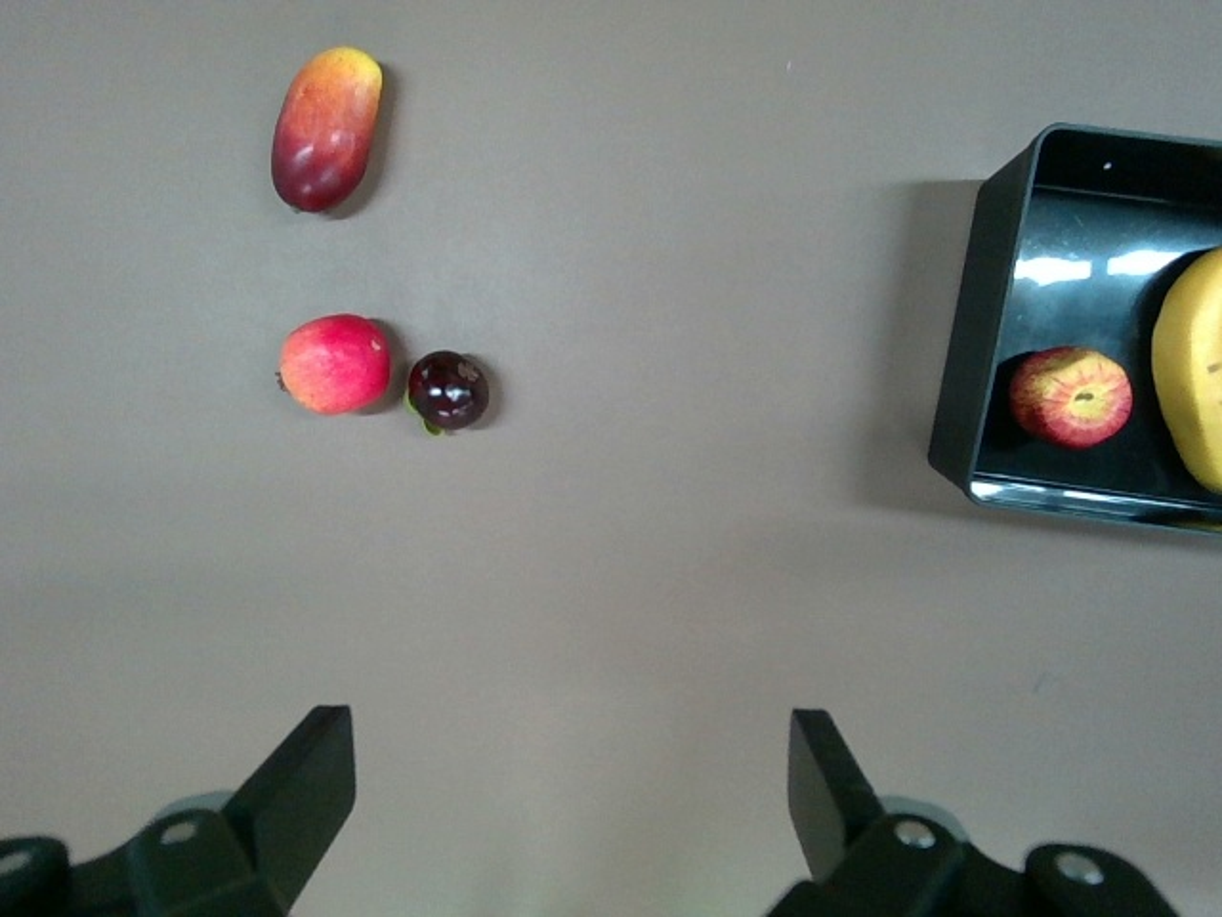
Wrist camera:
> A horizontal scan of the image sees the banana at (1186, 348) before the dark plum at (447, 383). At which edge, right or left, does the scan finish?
left
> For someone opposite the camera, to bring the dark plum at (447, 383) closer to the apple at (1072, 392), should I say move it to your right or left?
left
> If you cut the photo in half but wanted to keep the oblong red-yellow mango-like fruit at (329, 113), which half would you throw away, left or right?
right
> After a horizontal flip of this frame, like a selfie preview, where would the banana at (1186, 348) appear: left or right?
left
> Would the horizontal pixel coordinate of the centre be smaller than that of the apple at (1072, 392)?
yes
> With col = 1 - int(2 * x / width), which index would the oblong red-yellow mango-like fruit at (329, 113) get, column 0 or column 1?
column 1
